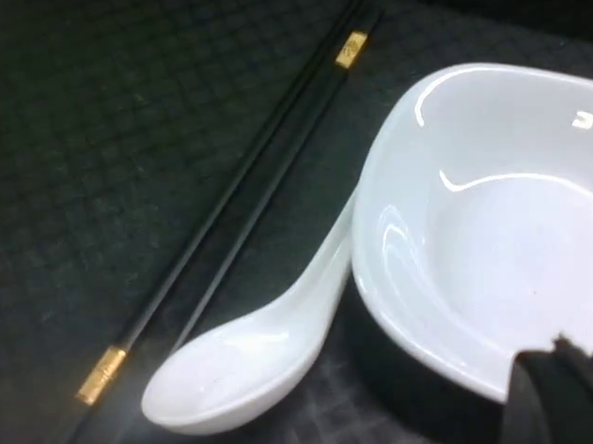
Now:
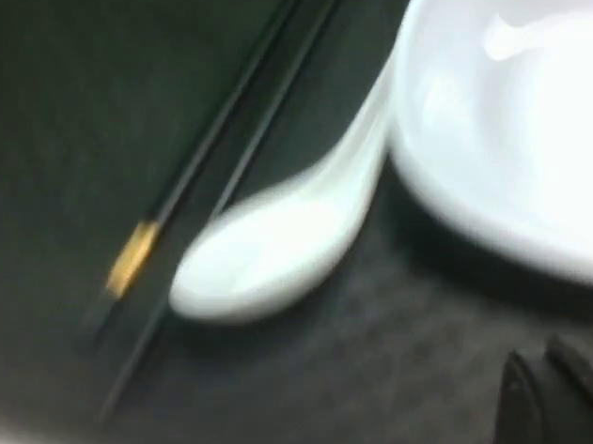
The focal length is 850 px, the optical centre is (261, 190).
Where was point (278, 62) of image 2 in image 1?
[248, 197]
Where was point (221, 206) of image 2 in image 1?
[189, 329]
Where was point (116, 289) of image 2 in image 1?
[82, 409]
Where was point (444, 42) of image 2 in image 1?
[399, 186]
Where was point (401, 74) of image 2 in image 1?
[362, 209]
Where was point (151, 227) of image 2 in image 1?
[123, 345]
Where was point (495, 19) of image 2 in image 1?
[443, 169]
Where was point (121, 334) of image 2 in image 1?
out of view
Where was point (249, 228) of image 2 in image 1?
[215, 350]
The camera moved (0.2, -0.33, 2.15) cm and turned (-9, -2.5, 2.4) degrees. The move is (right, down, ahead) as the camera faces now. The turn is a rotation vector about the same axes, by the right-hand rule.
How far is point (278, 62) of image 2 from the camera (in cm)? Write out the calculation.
Same point in image 1: (248, 197)
Lens distortion: small
With the camera's turn undone = (248, 197) rotated by (9, 2.5, -2.4) degrees = (283, 62)
Shift in x = 283 - 278 = 5 px, too small to triangulate
Estimated depth ≈ 29.6 cm
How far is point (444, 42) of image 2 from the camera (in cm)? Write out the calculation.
Same point in image 1: (399, 186)
Lens distortion: small
With the camera's turn undone = (399, 186) rotated by (9, 2.5, -2.4) degrees = (436, 44)
Shift in x = 436 - 444 = -8 px, too small to triangulate
Estimated depth ≈ 26.3 cm
